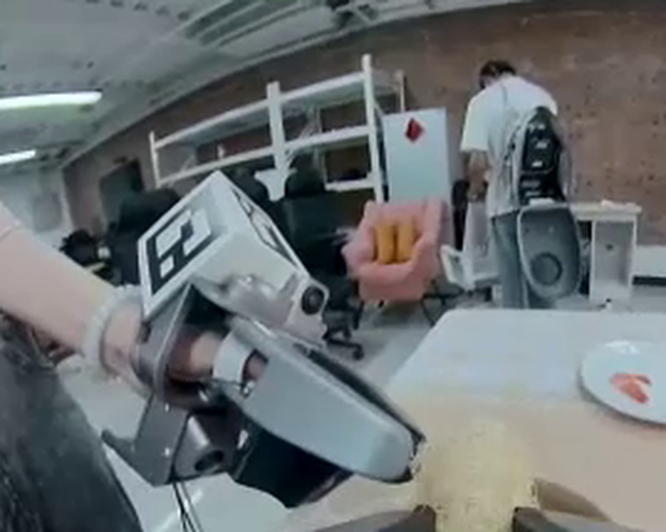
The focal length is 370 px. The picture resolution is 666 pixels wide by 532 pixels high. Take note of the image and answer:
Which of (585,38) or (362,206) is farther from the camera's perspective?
(362,206)

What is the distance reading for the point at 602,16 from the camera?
2.37 meters

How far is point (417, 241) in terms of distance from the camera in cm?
283.9

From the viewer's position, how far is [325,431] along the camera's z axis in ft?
0.49

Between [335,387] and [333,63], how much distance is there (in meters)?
4.32

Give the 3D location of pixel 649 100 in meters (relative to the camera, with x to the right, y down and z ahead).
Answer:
(2.453, -1.547, 2.296)

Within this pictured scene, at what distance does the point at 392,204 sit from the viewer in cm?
307.9

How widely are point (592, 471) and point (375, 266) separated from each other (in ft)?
8.76

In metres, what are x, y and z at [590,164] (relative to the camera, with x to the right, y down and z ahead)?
(2.123, -0.980, 2.701)

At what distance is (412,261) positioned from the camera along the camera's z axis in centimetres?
269.6

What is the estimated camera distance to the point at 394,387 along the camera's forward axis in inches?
14.83

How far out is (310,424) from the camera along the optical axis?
15.3cm

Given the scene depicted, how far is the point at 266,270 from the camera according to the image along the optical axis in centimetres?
23.4

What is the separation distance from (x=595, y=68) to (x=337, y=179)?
2.64 m

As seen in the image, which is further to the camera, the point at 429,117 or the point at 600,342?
the point at 429,117

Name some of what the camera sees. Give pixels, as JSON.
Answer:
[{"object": "loofah scrubber", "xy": [474, 483]}]

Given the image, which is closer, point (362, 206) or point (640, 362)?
point (640, 362)

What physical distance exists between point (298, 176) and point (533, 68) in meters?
2.23
